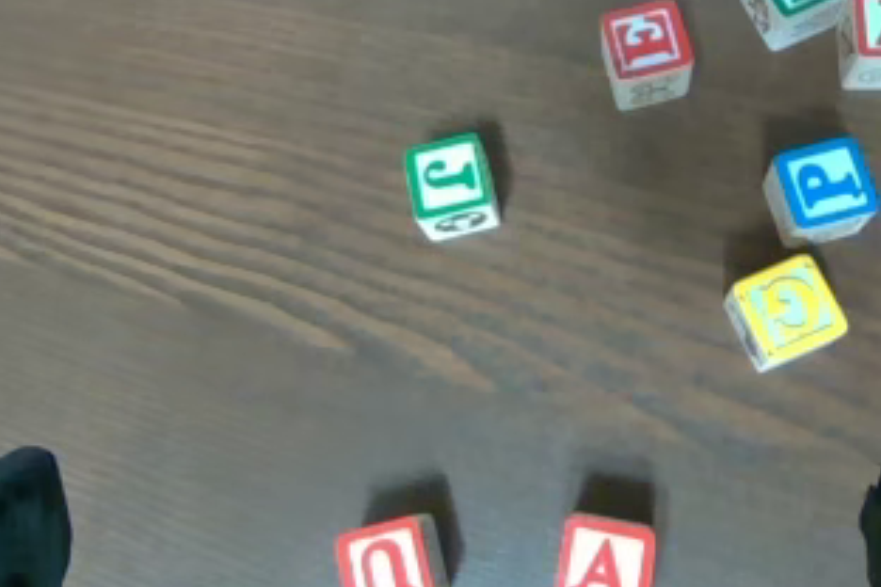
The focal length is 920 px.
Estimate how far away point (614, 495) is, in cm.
33.7
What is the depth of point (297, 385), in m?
0.369
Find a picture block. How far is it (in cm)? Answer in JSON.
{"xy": [650, 60], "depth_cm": 35.4}
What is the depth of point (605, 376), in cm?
35.0
